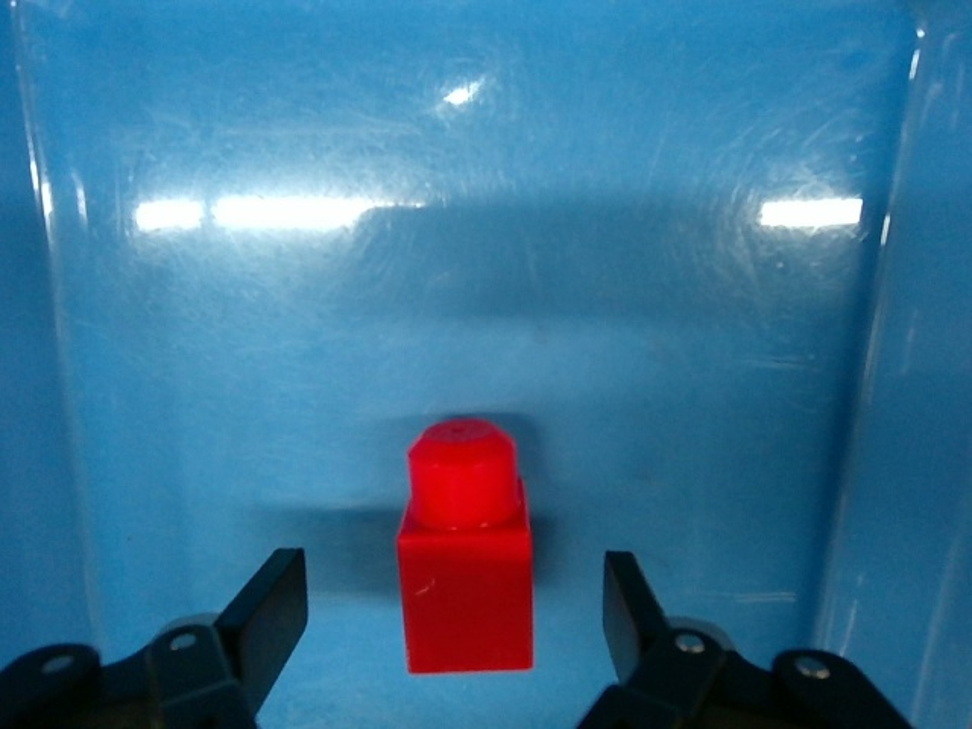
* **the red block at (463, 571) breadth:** 3.1 centimeters.
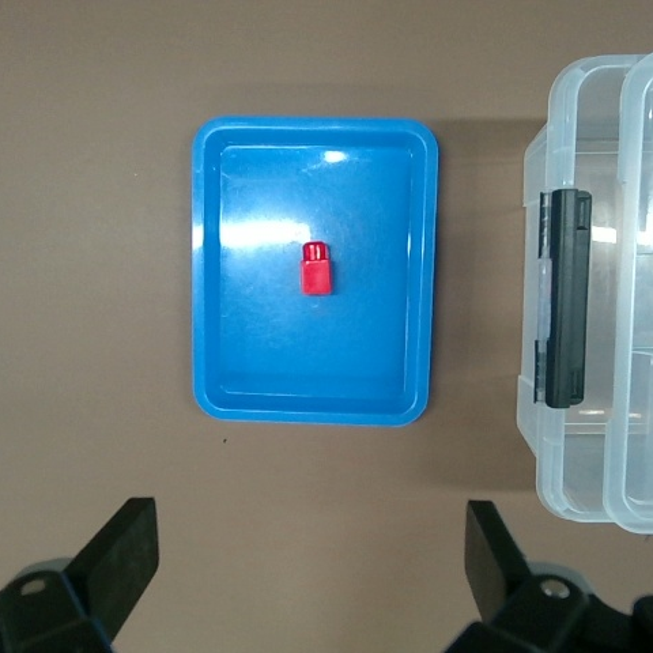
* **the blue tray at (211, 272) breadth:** 26.6 centimeters.
